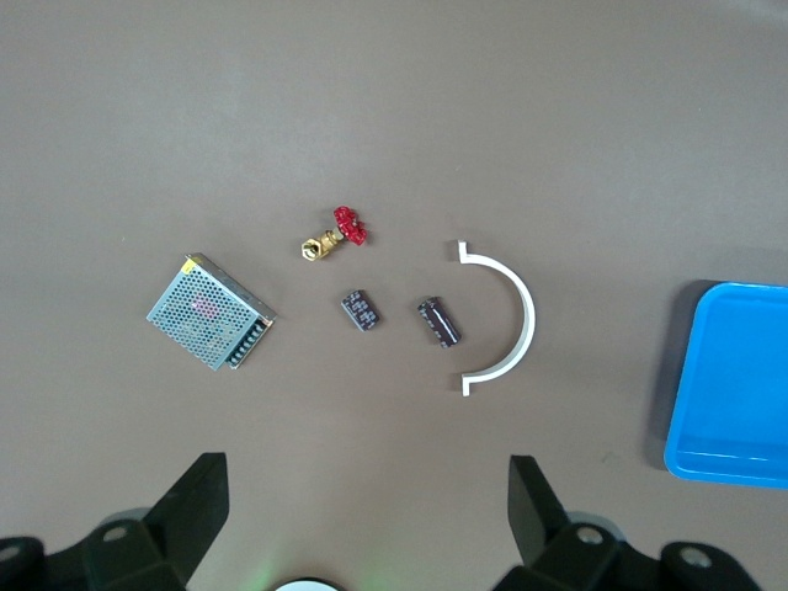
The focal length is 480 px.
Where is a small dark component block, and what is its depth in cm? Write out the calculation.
Pixel: (431, 308)
Edge pixels: (426, 301), (452, 344)
Apparent size = √((452 − 426)² + (344 − 301)²) = 50 px
Physical size ≈ 6.3 cm
Distance = focal length × physical size ÷ apparent size = 480 × 6.3 ÷ 50 = 60.5 cm
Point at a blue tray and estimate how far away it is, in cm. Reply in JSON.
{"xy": [729, 425], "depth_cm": 63.5}
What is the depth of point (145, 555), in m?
0.10
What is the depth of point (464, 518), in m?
0.68
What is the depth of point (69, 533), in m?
0.70
